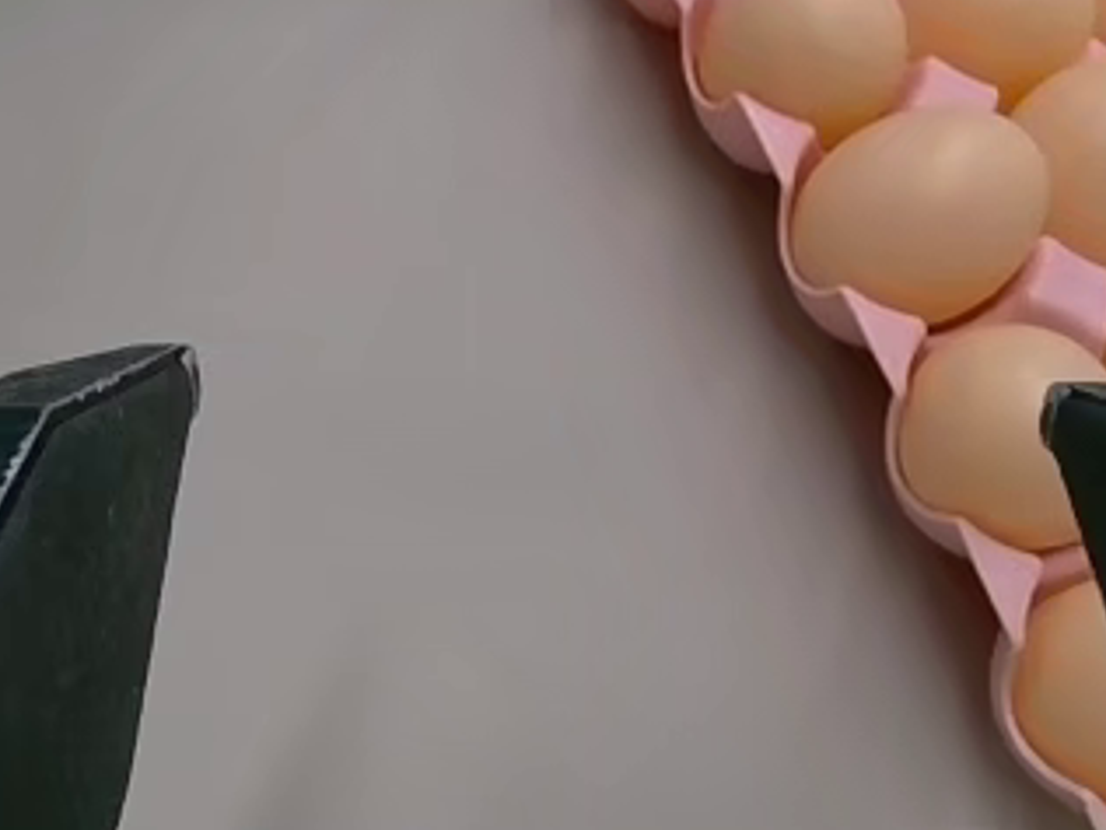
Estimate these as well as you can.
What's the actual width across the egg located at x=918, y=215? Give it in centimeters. 4.1 cm
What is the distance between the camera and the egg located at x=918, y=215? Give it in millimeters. Approximately 243 mm.
